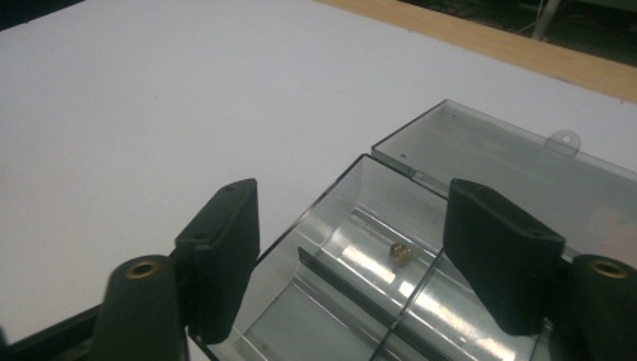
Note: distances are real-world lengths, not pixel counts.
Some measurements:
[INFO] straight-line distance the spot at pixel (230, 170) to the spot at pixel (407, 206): 12.7 cm
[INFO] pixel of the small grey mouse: not found
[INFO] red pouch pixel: not found
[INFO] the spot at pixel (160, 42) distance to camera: 36.5 cm
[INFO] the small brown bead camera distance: 18.2 cm
